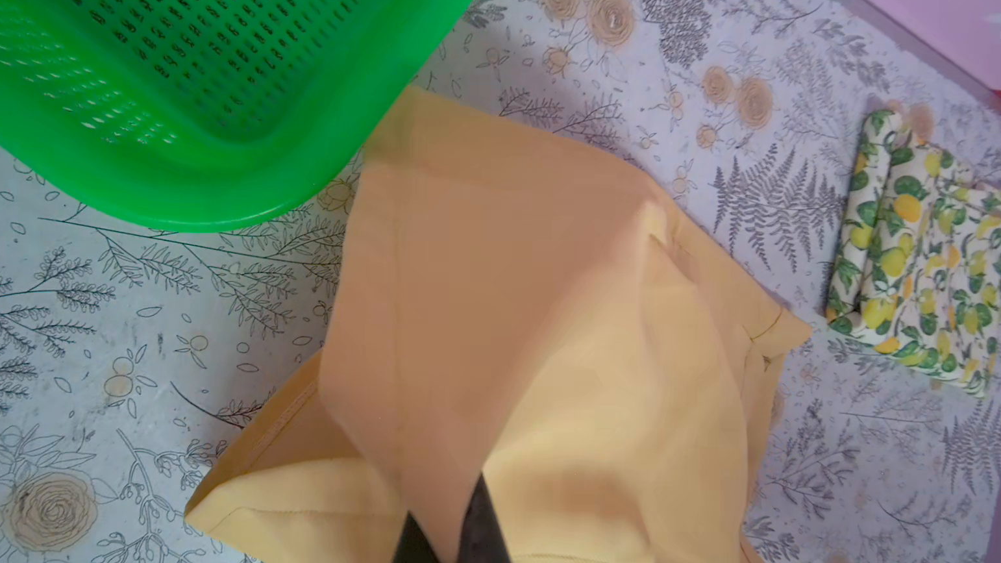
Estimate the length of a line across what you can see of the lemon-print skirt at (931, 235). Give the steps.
True size ≈ 19.3 cm
Opposite edges: (898, 363), (952, 154)
Size in the image = √((952 − 898)² + (363 − 154)²) = 216 px
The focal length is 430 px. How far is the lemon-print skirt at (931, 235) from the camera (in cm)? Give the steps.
Depth = focal length × true size ÷ size in the image = 430 × 19.3 ÷ 216 = 38.4 cm
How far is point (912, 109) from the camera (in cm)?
40.4
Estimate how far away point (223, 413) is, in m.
0.241
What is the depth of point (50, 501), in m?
0.219
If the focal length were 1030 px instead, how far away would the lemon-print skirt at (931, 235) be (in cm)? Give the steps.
Depth = focal length × true size ÷ size in the image = 1030 × 19.3 ÷ 216 = 92.0 cm
